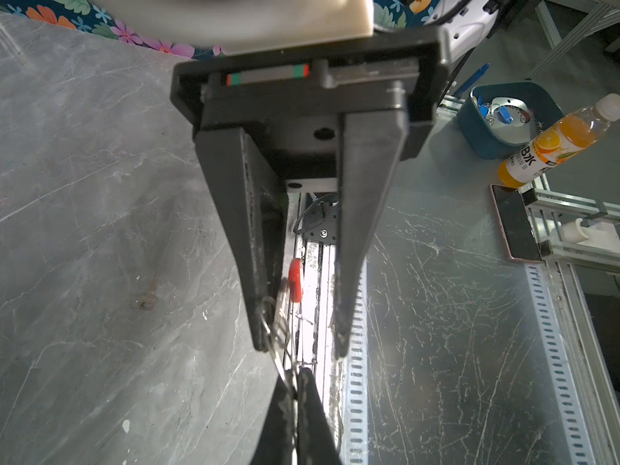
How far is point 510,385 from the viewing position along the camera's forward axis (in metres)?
0.444

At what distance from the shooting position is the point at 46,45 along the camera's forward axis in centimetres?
48.0

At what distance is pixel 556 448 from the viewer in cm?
42.4

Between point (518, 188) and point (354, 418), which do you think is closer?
point (354, 418)

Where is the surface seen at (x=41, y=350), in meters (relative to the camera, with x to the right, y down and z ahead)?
(-0.347, 0.142, 0.315)

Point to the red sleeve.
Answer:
[295, 280]

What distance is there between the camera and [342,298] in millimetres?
91

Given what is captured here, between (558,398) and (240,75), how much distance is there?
2.140 feet

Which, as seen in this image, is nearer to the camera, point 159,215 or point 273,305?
point 273,305

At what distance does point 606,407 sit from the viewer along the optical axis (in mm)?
472

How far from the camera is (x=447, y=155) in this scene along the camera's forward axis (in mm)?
605

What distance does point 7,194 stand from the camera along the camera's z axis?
37.1cm

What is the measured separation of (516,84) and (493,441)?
2.307 feet

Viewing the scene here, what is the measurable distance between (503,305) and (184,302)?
557mm

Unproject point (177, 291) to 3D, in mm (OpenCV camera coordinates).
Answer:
(-199, 83, 379)

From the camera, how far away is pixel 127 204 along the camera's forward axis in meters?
0.407

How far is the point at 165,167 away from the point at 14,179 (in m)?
0.217

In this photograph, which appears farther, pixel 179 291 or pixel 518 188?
pixel 518 188
